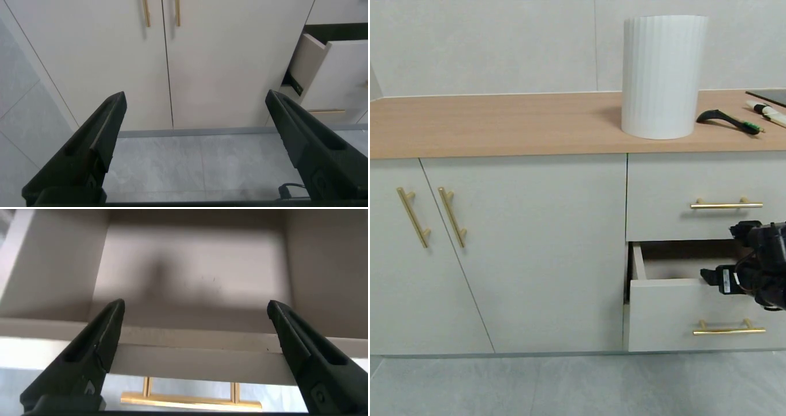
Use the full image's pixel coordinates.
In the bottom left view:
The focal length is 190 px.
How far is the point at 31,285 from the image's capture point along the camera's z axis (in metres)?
0.19

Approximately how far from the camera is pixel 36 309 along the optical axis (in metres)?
0.19

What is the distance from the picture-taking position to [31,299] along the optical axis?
7.29 inches

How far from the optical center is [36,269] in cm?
19.4

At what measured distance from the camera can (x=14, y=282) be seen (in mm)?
172

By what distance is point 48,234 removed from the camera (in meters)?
0.21

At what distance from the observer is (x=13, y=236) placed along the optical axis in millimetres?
179

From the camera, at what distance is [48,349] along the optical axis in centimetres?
13.1

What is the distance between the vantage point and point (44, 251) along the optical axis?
20.5 cm

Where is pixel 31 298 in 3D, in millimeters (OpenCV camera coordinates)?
(-151, -14, 186)
